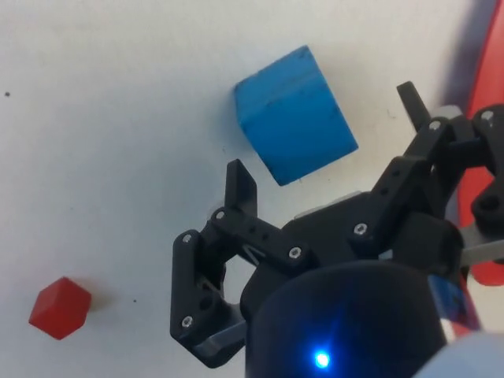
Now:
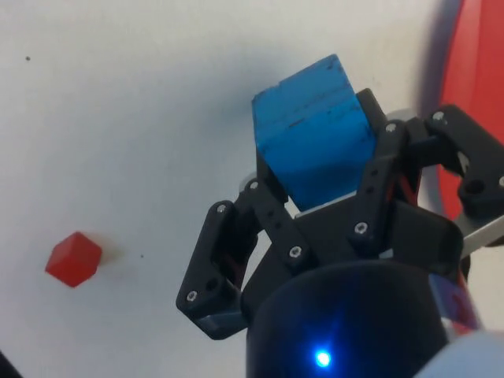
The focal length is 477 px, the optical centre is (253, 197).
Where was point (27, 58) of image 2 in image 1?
[7, 94]
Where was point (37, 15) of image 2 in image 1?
[17, 48]
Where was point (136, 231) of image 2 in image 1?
[129, 274]
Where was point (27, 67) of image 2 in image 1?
[8, 101]
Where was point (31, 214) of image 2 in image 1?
[13, 260]
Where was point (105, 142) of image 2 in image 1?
[94, 183]
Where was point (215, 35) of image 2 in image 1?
[216, 67]
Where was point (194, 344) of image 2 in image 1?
out of view
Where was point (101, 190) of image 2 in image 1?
[90, 233]
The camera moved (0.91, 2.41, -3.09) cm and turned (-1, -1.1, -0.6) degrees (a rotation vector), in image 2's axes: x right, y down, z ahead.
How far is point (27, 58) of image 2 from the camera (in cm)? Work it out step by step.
Match in image 1: (7, 94)
Lens distortion: small
Corrected for the turn = (7, 94) rotated by (1, 1.1, 0.6) degrees = (19, 84)
Shift in y = 84 - 58 = 26 px
Pixels from centre = 84 - 197 = -113 px
Depth = (focal length * move down - pixels from centre * move ahead) / shift = (477 * 2.41 - (-113) * (-3.09)) / 26 = (1149.57 - 349.17) / 26 = 800.4 / 26 = 30.8 cm
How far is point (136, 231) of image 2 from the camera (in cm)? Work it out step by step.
Match in image 1: (129, 274)
Lens distortion: small
Corrected for the turn = (129, 274) rotated by (1, 1.1, 0.6) degrees = (138, 264)
Shift in y = 264 - 231 = 33 px
Pixels from centre = 264 - 197 = 67 px
Depth = (focal length * move down - pixels from centre * move ahead) / shift = (477 * 2.41 - 67 * (-3.09)) / 33 = (1149.57 - (-207.03)) / 33 = 1356.6 / 33 = 41.1 cm
